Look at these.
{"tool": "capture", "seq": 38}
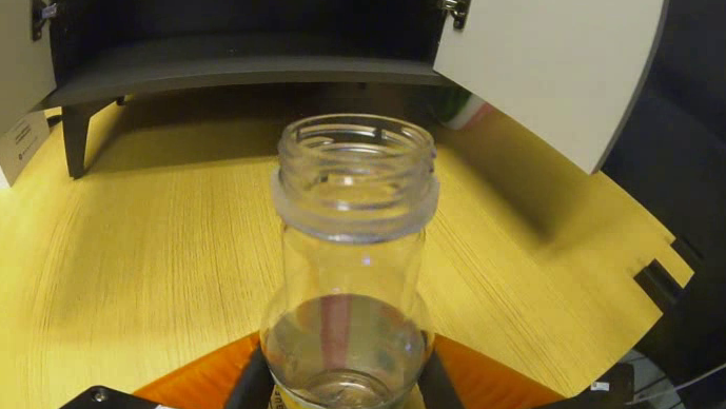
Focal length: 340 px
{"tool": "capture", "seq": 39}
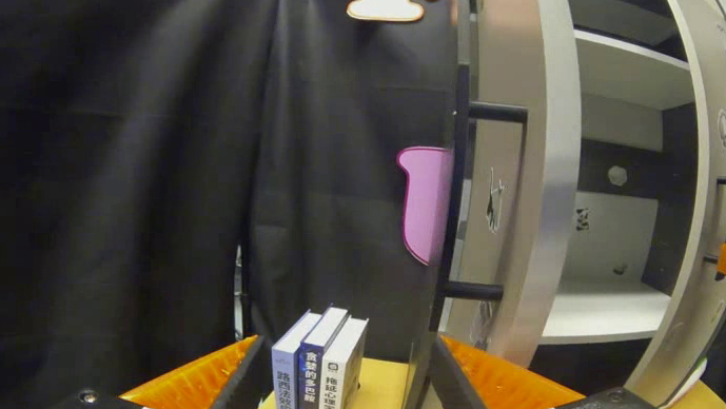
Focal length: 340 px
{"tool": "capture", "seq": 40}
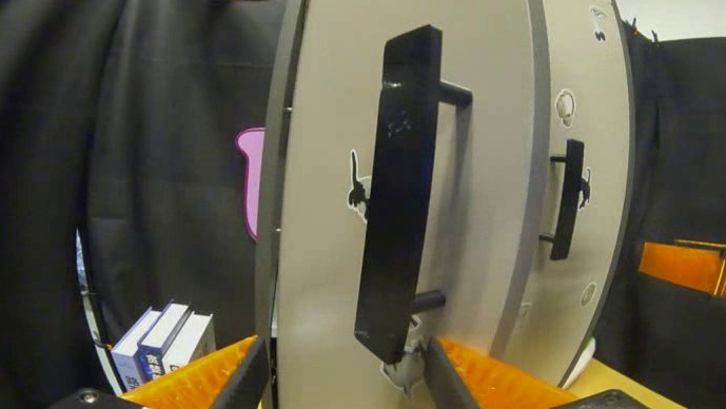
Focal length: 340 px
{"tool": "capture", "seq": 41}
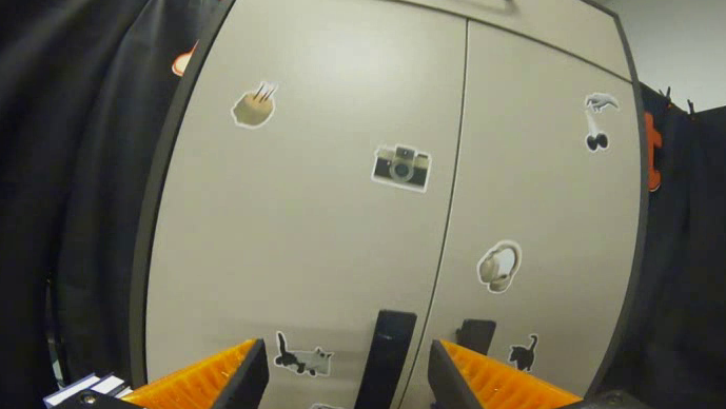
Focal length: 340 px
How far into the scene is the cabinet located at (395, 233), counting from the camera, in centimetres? It's 24.7 centimetres away.
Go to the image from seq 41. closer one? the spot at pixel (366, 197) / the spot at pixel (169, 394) That would be the spot at pixel (169, 394).
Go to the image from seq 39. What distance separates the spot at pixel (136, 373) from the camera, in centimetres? Close to 39.9 centimetres.
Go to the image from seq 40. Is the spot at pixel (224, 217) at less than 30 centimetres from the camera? No.
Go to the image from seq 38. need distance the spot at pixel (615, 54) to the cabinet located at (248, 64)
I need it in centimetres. Estimated: 30.3 centimetres.
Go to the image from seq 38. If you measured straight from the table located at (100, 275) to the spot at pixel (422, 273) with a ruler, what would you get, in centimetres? Looks like 24.8 centimetres.
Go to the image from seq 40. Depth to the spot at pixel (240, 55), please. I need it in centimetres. Estimated at 56.6 centimetres.
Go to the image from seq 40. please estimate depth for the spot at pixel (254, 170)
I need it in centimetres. That's 61.4 centimetres.
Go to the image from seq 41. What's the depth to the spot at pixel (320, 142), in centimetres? It's roughly 25.0 centimetres from the lens.
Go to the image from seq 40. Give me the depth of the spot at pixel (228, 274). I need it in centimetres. I'd estimate 63.6 centimetres.
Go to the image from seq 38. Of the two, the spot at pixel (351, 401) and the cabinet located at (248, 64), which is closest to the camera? Should be the spot at pixel (351, 401).
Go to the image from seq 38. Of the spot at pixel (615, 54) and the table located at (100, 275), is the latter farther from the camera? Yes.
